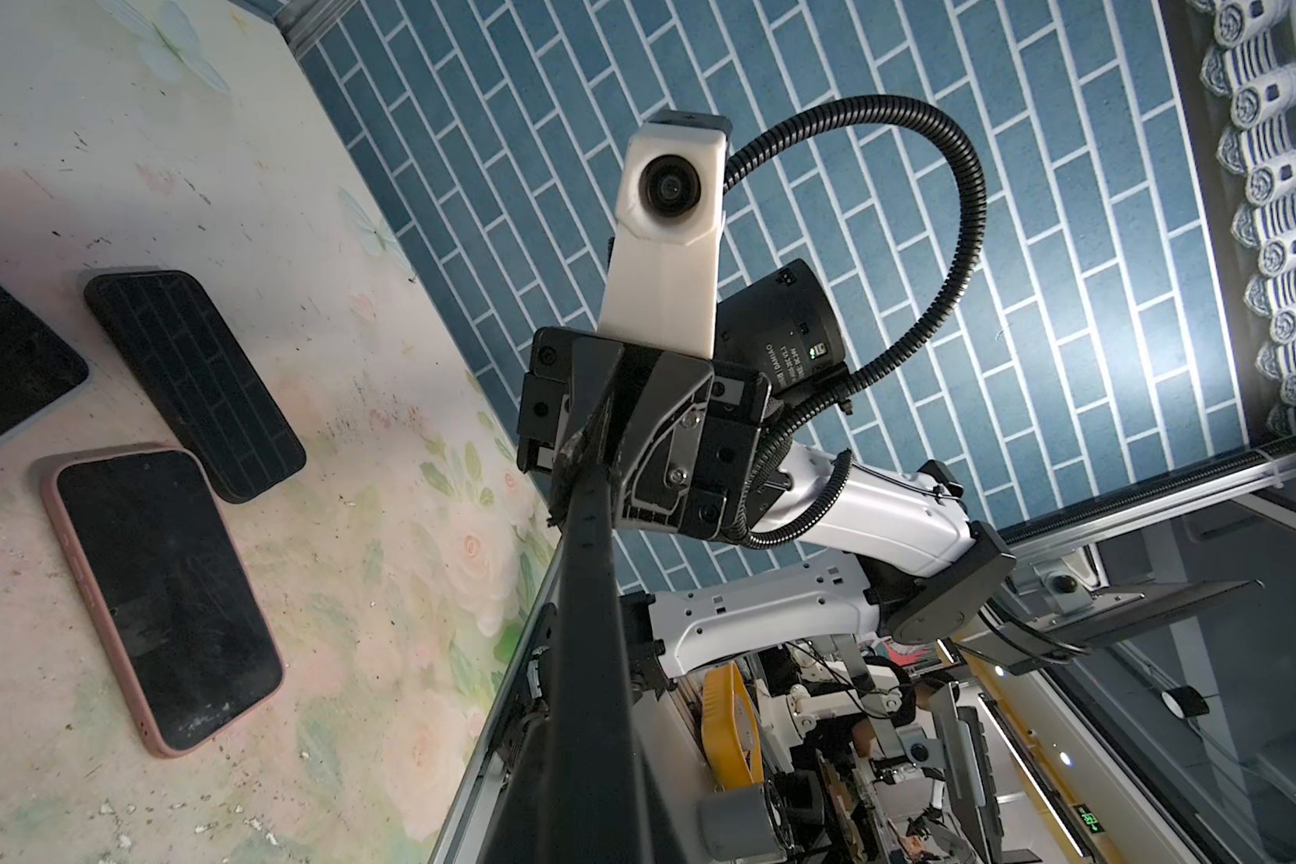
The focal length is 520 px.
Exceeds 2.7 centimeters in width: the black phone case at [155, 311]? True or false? True.
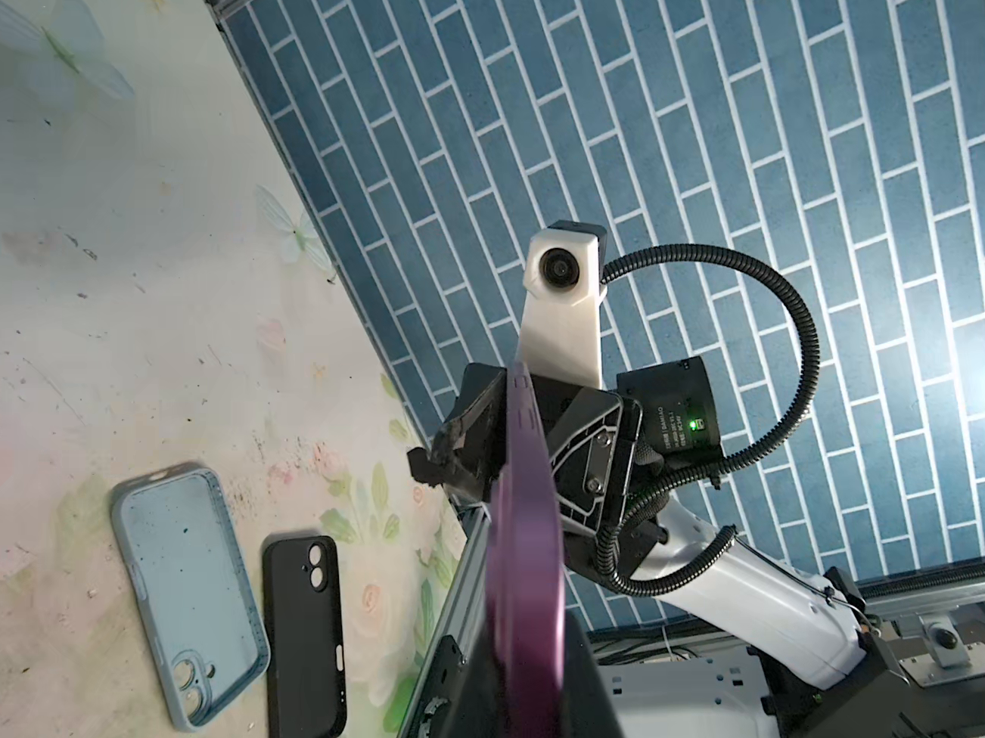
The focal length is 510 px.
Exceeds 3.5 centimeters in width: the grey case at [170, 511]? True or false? True.
